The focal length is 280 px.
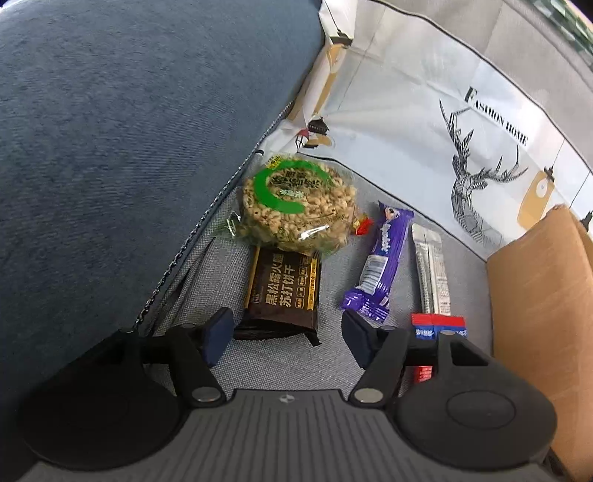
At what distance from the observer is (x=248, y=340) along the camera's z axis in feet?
0.53

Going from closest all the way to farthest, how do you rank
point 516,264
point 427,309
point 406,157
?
point 427,309
point 516,264
point 406,157

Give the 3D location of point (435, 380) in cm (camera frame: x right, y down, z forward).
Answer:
(4.0, 3.6, 6.0)

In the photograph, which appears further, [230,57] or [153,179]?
[230,57]

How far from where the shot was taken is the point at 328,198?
0.612ft

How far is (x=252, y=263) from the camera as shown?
0.19m

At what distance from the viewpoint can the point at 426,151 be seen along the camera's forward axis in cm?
32.8

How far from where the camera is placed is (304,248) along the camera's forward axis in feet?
0.60

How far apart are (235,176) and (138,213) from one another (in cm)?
12.7

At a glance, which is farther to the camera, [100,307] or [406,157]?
[406,157]

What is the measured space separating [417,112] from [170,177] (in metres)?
0.35

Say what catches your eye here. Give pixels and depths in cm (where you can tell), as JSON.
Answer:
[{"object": "black cracker pack", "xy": [284, 293], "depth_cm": 17.1}, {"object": "round puffed-rice cake", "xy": [297, 208], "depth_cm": 17.8}, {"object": "blue cushion", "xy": [130, 130], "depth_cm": 6.5}, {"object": "purple bar", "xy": [382, 260], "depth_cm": 20.4}, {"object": "red packet", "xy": [437, 326]}, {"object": "silver sachet", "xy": [432, 271], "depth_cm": 23.3}]

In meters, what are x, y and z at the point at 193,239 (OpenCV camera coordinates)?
(-0.060, -0.005, 0.166)

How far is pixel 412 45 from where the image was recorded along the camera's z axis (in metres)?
0.27

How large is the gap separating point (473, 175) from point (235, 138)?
0.37m

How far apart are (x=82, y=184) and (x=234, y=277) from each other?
135 mm

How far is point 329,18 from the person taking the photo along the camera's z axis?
0.704 ft

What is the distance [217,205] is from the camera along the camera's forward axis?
189mm
